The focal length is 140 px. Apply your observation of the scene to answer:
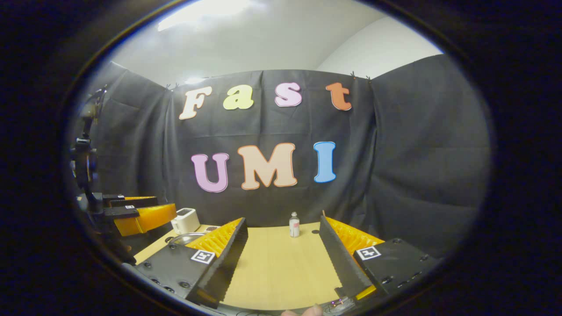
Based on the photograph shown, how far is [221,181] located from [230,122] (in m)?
0.454

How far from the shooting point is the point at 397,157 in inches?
28.49

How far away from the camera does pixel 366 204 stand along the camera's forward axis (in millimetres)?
946

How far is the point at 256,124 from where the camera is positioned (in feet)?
2.861

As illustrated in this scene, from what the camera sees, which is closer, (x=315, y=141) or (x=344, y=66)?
(x=315, y=141)

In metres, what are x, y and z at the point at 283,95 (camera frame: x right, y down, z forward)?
(0.009, -0.526, 0.890)

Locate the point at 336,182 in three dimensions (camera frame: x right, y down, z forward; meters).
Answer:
(0.379, 0.166, 0.916)

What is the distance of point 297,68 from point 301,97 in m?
1.575

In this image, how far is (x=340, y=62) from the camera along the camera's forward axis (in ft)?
4.061

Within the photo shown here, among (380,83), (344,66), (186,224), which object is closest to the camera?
(186,224)

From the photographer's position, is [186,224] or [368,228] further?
[368,228]

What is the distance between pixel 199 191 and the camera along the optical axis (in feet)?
2.766

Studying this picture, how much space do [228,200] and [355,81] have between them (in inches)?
58.56

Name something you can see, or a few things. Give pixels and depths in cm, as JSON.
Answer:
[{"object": "toaster", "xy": [185, 220], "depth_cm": 62.9}]

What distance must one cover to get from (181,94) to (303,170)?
1256 millimetres

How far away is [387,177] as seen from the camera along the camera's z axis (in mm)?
804

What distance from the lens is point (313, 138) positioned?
894mm

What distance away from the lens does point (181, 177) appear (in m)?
0.833
